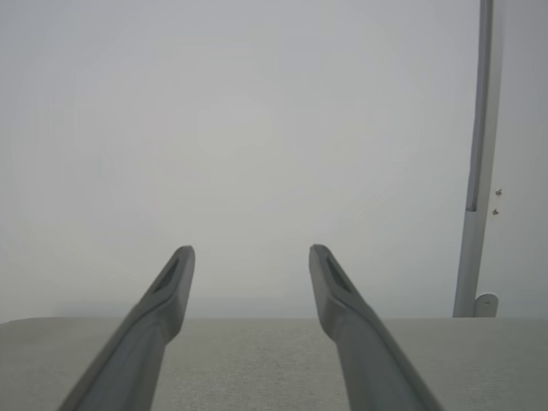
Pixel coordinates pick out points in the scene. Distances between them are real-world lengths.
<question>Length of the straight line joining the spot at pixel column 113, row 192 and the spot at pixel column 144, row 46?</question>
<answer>27.6cm.</answer>
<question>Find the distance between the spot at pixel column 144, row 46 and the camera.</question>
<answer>46.1cm.</answer>
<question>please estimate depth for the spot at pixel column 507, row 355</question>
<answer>33.7cm.</answer>
